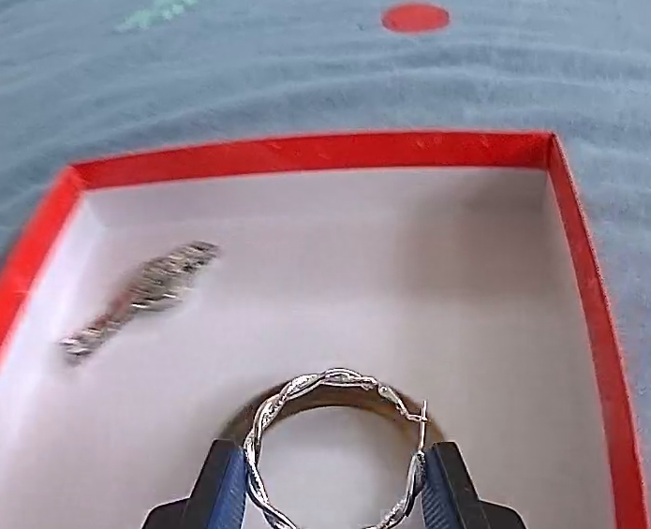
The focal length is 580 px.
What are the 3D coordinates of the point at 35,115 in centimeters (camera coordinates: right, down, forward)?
(-18.5, -9.8, 32.8)

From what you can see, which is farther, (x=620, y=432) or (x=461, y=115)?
(x=461, y=115)

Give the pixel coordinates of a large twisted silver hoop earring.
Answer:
(332, 460)

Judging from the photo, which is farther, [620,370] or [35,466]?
[35,466]

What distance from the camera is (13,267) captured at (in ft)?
0.66

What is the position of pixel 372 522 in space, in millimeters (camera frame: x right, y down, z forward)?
(13, 73, 153)

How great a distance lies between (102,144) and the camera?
0.955ft

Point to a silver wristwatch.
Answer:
(141, 298)

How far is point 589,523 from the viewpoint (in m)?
0.14

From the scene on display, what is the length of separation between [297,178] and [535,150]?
9.3 centimetres

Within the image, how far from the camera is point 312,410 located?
18.0cm

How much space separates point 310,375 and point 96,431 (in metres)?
0.08

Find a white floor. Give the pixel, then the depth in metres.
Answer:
(493, 326), 0.191 metres

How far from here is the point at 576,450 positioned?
6.01 inches

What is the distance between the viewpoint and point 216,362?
0.20 metres

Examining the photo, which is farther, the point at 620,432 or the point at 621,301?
the point at 621,301

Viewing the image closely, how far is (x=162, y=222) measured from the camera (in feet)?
0.82

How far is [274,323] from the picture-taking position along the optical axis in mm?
207

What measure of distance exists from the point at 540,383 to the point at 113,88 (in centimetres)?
29.7

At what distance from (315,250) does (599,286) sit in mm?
111
